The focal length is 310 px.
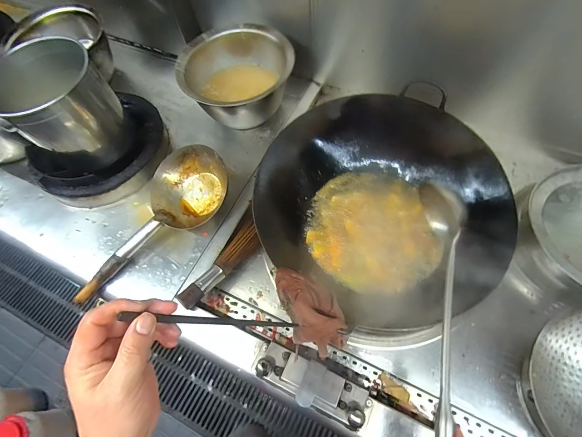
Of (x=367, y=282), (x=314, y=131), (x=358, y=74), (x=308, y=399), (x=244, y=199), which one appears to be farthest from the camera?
(x=358, y=74)

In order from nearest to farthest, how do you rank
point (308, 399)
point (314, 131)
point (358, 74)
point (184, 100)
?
point (308, 399) → point (314, 131) → point (184, 100) → point (358, 74)

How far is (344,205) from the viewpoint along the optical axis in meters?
0.714

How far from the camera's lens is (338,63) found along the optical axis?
1100 mm

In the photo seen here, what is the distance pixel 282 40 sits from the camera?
808 millimetres

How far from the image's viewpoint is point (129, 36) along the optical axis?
1097mm

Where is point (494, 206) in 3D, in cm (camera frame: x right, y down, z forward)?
(35.6, -2.1, 53.9)

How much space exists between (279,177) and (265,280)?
24.4 cm

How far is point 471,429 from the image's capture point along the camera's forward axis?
1.895 ft

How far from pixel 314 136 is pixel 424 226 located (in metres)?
0.317

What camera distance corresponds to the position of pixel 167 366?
131.5 cm

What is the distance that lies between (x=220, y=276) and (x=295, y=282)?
22.3 centimetres

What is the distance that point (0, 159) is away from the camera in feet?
2.823

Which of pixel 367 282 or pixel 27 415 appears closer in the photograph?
pixel 367 282

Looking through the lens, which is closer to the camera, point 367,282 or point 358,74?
point 367,282

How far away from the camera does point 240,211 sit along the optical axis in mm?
766

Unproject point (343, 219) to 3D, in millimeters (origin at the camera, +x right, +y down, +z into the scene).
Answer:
(118, 3, 696)

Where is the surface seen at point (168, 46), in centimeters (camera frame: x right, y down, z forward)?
(-45.1, -63.1, 113.2)

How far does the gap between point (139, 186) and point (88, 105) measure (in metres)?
0.213

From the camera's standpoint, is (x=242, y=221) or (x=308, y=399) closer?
(x=308, y=399)

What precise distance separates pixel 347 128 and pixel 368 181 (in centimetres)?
13.7

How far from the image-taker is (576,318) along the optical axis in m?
0.591

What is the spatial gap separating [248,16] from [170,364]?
1.362m
